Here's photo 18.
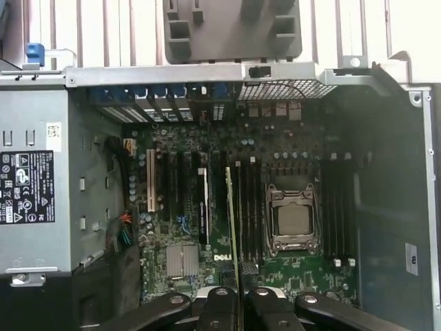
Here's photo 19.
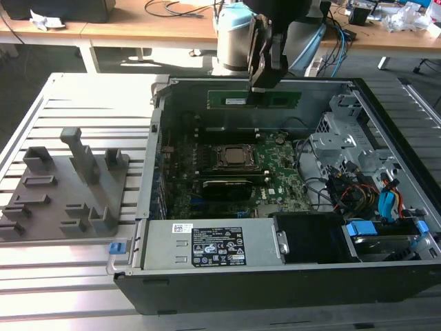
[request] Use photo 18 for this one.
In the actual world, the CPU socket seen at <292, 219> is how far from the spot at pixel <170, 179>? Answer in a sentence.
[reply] That's roughly 7.1 inches.
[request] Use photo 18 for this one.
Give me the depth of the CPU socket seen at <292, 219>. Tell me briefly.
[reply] Roughly 15.1 inches.
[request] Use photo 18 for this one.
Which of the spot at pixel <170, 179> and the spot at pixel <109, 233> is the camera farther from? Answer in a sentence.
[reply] The spot at pixel <170, 179> is the farther one.
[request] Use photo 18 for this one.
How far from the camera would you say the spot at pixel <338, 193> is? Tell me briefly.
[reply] Approximately 15.5 inches.
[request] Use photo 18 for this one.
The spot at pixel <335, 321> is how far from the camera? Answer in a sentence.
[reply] It's about 3.8 inches away.
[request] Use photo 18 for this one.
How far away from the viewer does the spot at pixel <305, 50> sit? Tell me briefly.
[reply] 16.4 inches.
